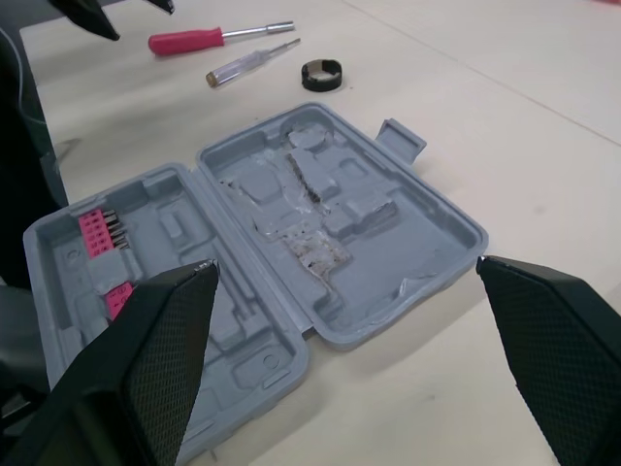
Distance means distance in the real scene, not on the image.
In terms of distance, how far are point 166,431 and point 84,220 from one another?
0.25m

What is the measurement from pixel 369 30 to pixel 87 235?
387mm

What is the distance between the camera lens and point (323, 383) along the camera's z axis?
203 mm

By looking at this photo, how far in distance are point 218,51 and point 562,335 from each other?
481mm

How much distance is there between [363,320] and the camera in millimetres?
203

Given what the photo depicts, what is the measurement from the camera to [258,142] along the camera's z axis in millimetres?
322

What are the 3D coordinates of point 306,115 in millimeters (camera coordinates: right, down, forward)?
(-7, -103, 332)

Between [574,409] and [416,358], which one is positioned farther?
[416,358]

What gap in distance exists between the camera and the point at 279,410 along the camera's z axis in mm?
196

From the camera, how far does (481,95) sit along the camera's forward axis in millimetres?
357

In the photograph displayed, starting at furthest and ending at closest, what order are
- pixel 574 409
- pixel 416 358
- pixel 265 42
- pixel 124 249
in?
pixel 265 42, pixel 124 249, pixel 416 358, pixel 574 409

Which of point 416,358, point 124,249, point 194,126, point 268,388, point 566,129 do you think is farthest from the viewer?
point 194,126

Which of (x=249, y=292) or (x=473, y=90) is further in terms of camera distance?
(x=473, y=90)

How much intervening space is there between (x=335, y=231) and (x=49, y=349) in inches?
6.97

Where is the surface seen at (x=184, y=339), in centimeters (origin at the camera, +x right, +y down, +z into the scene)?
(-2.6, 2.1, 7.8)

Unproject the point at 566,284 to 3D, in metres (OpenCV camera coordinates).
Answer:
(0.048, 0.010, 0.072)

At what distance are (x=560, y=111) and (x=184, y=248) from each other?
33.3cm

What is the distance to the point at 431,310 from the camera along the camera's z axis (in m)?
0.22

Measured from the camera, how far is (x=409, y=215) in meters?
0.26

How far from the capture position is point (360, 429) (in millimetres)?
188

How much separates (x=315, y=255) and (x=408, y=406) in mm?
102

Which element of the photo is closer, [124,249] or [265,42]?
[124,249]

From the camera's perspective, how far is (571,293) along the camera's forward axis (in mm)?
70
